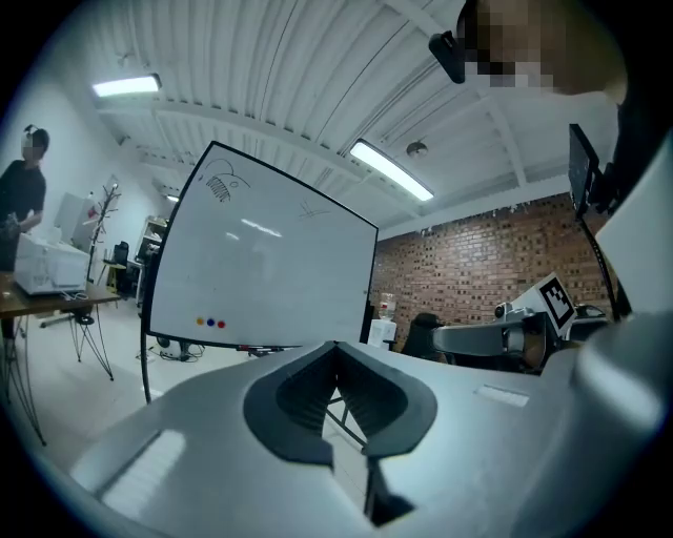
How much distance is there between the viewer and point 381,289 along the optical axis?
307.7 centimetres

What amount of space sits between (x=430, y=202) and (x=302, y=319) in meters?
2.830

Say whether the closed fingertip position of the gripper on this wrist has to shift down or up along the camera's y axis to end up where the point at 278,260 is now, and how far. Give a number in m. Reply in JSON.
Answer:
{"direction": "up", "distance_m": 0.089}

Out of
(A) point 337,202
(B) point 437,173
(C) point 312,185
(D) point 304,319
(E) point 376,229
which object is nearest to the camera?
(D) point 304,319

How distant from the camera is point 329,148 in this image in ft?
5.884

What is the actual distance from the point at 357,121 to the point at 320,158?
0.632 meters

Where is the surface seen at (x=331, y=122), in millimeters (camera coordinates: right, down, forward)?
(-62, -1613, 1403)

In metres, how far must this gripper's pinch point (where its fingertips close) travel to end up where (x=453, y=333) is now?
0.117

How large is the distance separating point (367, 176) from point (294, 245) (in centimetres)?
166.7

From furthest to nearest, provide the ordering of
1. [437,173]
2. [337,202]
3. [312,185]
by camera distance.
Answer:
[312,185] > [437,173] > [337,202]

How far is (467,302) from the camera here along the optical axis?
65.52 inches

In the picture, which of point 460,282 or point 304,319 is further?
point 460,282

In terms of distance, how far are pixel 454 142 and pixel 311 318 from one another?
7.365ft

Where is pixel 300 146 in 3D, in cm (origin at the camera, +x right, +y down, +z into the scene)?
(-45.3, -147.9, 164.4)

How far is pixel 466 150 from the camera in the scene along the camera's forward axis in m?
1.281

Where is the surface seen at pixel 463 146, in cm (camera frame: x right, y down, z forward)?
(142.0, -136.8, 125.2)

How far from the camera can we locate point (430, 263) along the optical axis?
2.268 m

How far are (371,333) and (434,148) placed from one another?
2.760 m

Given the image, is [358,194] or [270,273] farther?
[358,194]

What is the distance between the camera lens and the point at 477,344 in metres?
0.122

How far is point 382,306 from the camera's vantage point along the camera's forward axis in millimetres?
2546

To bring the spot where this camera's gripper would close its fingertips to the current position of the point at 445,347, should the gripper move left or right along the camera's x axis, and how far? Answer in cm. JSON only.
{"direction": "right", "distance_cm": 10.5}

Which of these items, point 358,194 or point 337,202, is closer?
point 337,202

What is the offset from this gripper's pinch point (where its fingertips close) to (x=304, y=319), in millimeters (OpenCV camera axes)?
(-185, 231, 713)

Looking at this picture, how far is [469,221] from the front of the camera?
1824 millimetres

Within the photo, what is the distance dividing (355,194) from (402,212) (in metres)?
1.019

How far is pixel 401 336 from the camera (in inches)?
93.84
